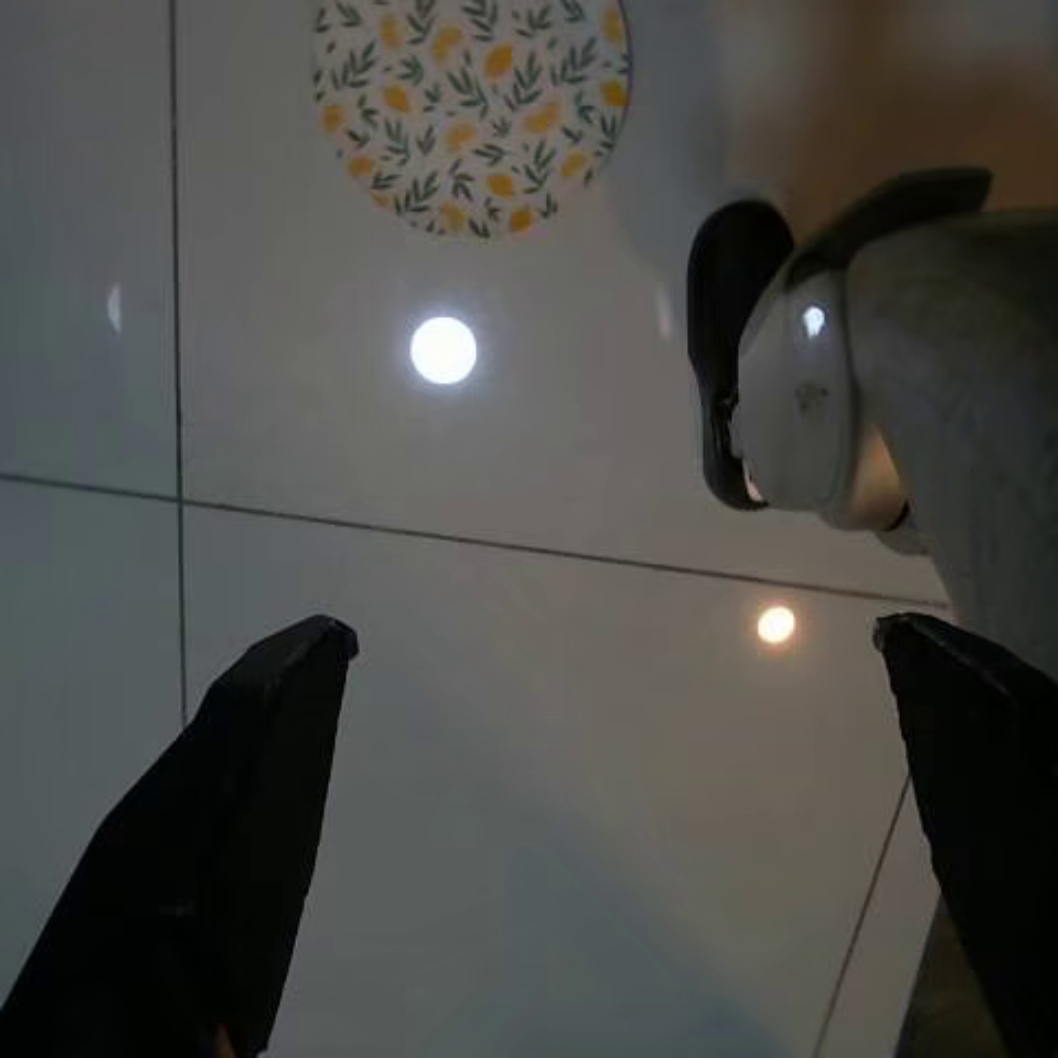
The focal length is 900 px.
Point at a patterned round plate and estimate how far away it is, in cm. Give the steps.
Position in the image: (466, 111)
Endpoints: (320, 119), (622, 119)
Apparent span = 622 - 320 = 302 px
Physical span ≈ 19.1 cm
Depth = focal length · physical span / apparent span = 900 · 19.1 / 302 = 56.9 cm
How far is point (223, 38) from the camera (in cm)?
55.3
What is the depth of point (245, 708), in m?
0.082
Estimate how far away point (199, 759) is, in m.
0.076
